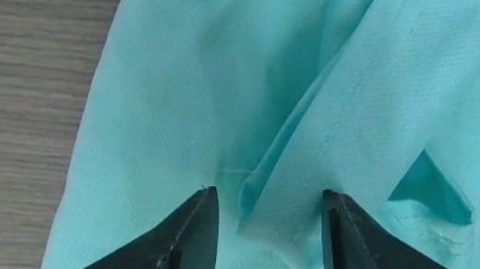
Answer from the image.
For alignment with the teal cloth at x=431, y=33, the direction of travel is right.
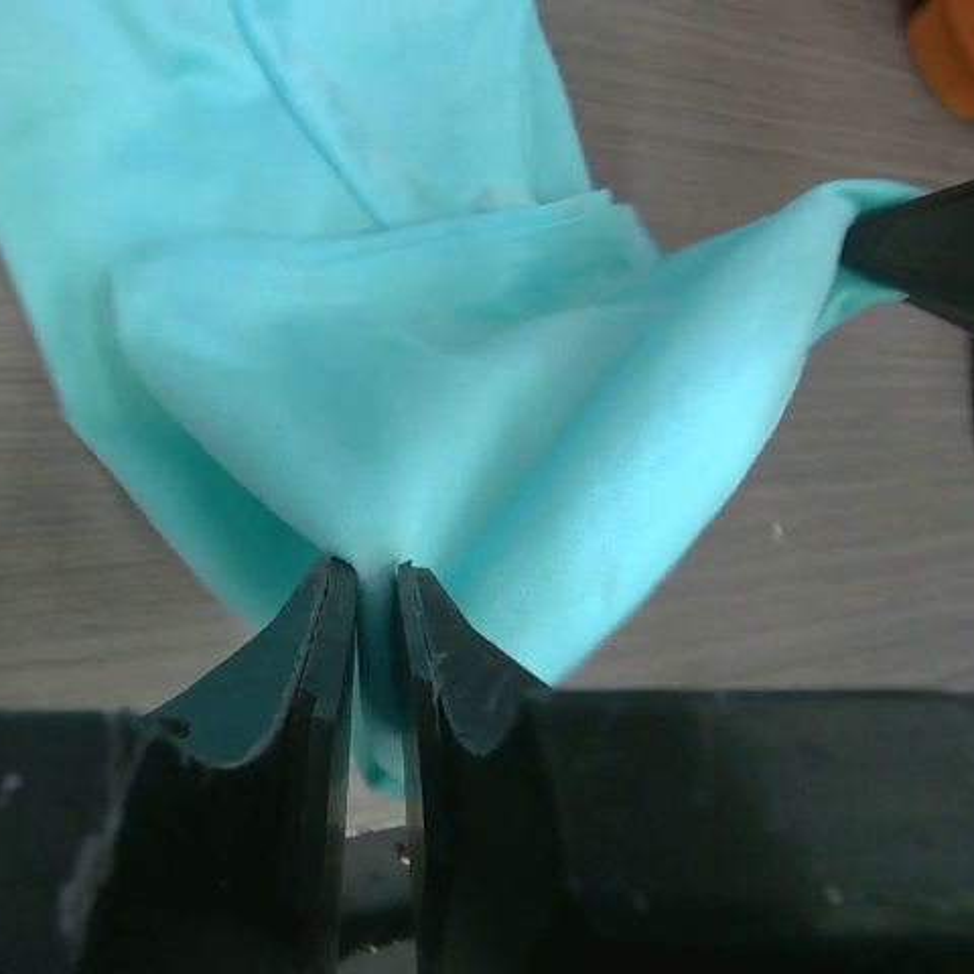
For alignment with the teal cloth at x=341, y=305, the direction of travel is left.
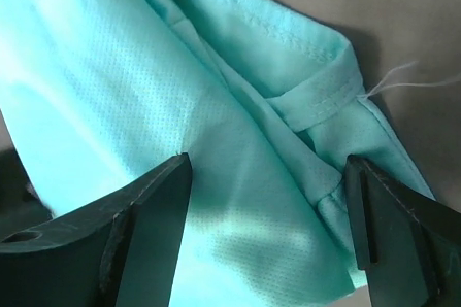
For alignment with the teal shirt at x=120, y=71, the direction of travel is left.
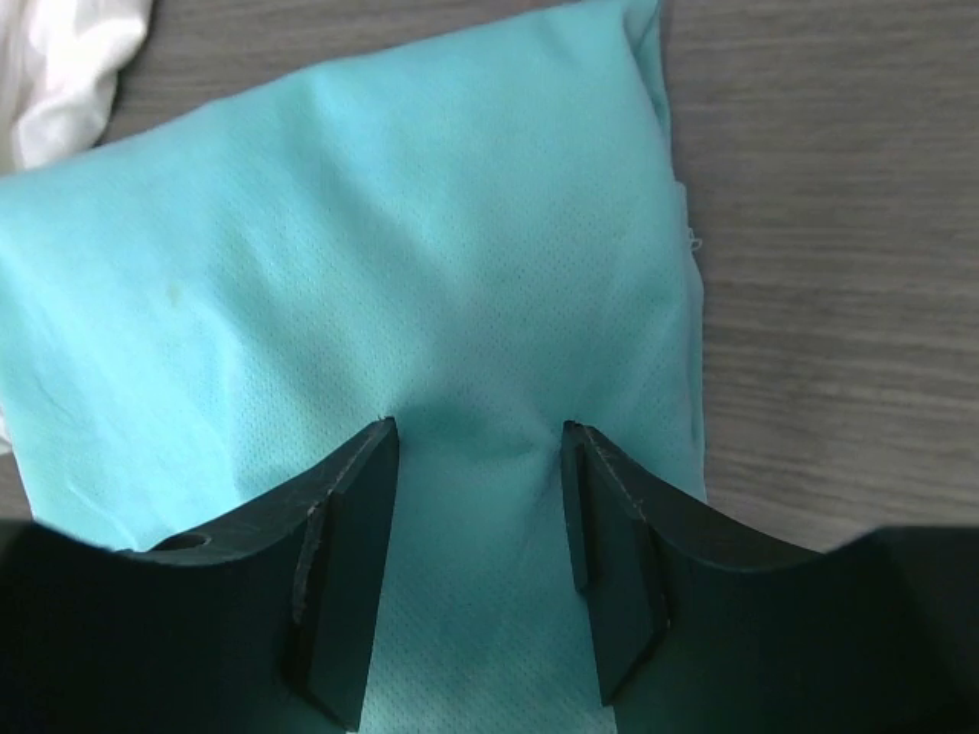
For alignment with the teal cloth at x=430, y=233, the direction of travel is left.
